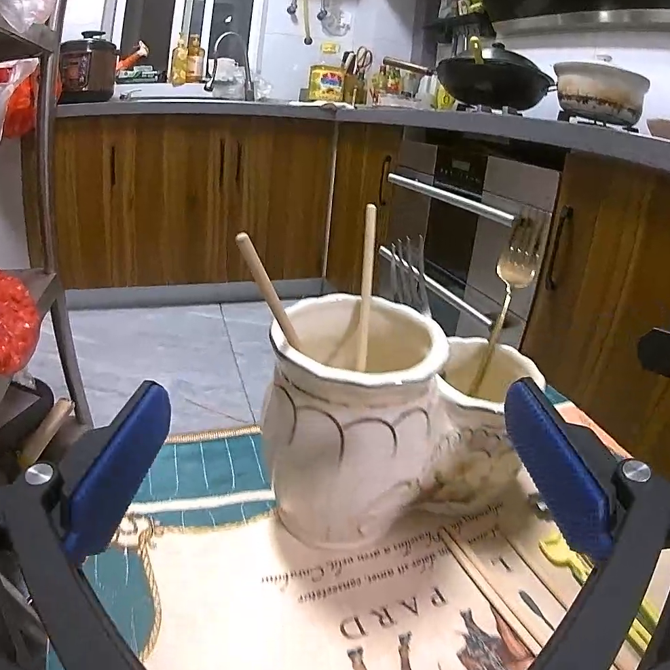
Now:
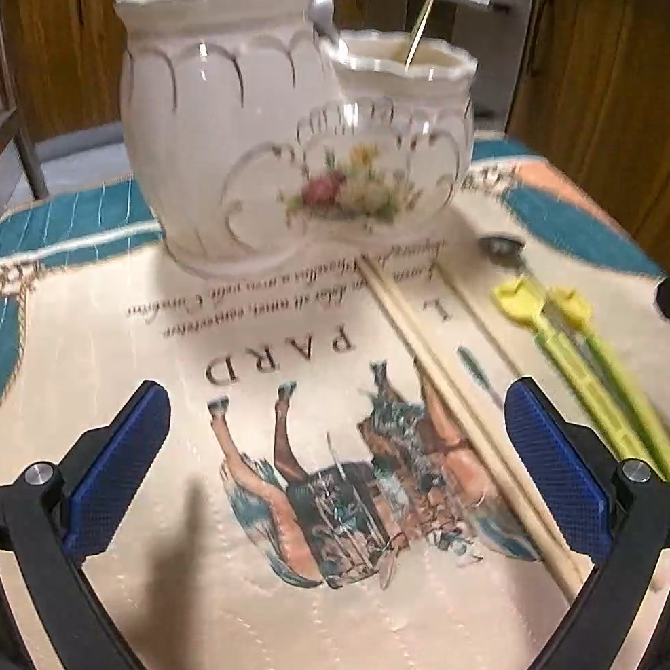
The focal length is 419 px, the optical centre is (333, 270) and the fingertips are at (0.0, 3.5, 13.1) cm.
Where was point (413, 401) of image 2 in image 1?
[492, 634]
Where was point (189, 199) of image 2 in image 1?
[334, 512]
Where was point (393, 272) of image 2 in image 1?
[467, 537]
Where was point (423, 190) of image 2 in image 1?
[497, 482]
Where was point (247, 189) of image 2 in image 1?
[381, 507]
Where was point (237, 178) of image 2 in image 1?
[378, 503]
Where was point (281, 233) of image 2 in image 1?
[390, 522]
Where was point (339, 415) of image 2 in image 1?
[444, 650]
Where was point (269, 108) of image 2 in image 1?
[409, 458]
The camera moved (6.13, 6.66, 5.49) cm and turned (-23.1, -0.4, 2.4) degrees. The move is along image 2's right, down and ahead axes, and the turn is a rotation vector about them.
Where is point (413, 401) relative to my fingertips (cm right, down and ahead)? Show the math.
In image 1: (492, 634)
Lens distortion: too large to triangulate
Depth ≈ 15.3 cm
Right of the camera ≈ 3.1 cm
Down from the camera ≈ 5.0 cm
From the fingertips = (right, down, depth) − fingertips = (3.1, 5.0, 15.3) − (0.0, 3.5, 13.1) = (3.1, 1.5, 2.2) cm
Between the fingers? no
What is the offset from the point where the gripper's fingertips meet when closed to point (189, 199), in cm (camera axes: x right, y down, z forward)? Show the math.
In image 1: (334, 512)
Lens distortion: noticeable, but triangulation still works here
With the camera's turn undone = (334, 512) rotated by (23.1, 0.4, -2.4) degrees = (342, 321)
Shift in x = 342 − 189 = 153 px
Pixels from centre = 342 − 333 = 9 px
Depth = (focal length × move right − pixels from centre × move ahead) ÷ shift = (419 × 6.13 − 9 × 5.49) ÷ 153 = (2568.47 − 49.41) ÷ 153 = 2519.06 ÷ 153 = 16.5 cm
Right of the camera ≈ -6.0 cm
Down from the camera ≈ -3.0 cm
From the fingertips = (right, down, depth) − fingertips = (-6.0, -3.0, 16.5) − (0.0, 3.5, 13.1) = (-6.0, -6.5, 3.4) cm
Between the fingers? no
